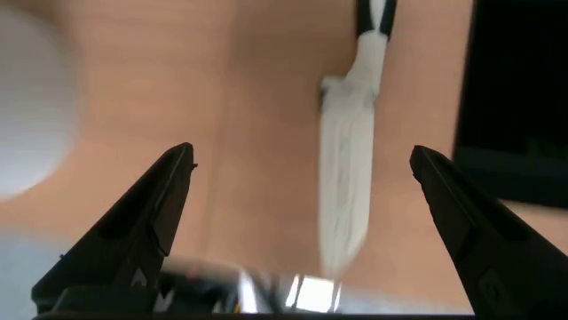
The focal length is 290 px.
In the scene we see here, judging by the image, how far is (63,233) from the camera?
266mm

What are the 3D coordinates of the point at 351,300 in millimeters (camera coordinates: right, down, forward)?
(60, 122, 250)

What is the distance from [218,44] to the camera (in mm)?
265

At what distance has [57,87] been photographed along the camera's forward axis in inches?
10.43

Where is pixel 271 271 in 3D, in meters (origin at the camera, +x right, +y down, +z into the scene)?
(-0.010, 0.098, 0.253)

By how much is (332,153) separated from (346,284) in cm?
11.4

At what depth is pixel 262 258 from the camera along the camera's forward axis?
254 mm

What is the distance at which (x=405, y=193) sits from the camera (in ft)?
0.812

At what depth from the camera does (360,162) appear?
0.242m

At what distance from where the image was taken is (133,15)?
27.2 centimetres

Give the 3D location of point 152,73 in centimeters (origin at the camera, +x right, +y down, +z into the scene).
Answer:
(-12.1, -8.0, 26.8)

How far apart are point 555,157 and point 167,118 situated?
33.6 cm

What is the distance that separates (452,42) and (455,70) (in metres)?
0.025

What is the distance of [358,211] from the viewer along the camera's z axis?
0.240m

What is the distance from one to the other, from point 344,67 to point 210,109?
0.412 feet

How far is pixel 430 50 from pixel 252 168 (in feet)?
0.614

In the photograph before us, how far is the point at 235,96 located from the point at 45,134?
0.551 feet

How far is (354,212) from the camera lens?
239mm
